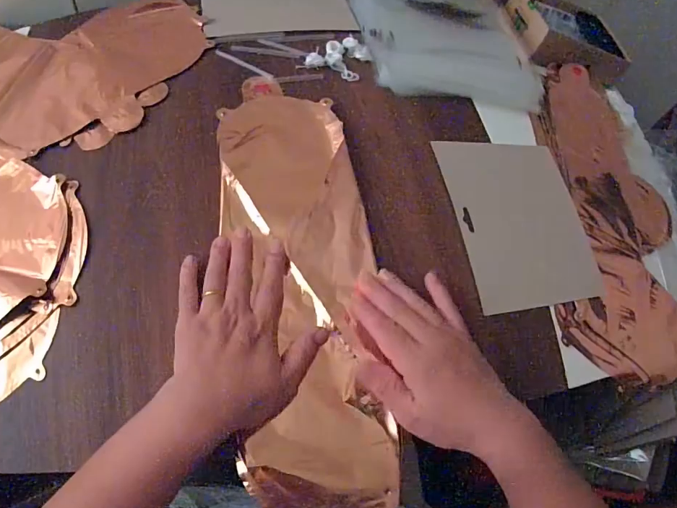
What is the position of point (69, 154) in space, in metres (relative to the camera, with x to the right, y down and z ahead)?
(-0.267, -0.109, 0.380)

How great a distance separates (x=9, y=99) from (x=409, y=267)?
484 millimetres

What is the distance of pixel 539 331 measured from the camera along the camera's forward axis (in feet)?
1.290

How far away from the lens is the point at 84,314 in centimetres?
32.0

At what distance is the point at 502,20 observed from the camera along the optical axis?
562 mm

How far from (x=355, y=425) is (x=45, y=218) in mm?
330

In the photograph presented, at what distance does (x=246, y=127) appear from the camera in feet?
1.368

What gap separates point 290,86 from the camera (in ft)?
1.504

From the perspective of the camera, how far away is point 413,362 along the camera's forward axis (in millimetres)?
301

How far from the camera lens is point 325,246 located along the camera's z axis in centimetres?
38.0

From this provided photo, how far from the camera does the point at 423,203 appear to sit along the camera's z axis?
42.0 cm

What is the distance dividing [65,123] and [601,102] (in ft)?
2.265

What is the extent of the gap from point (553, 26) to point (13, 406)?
0.811 m

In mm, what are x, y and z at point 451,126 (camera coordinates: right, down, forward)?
(127, -145, 473)

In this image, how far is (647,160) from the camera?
540 mm

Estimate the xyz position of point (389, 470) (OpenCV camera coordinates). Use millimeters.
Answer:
(42, 166, 314)
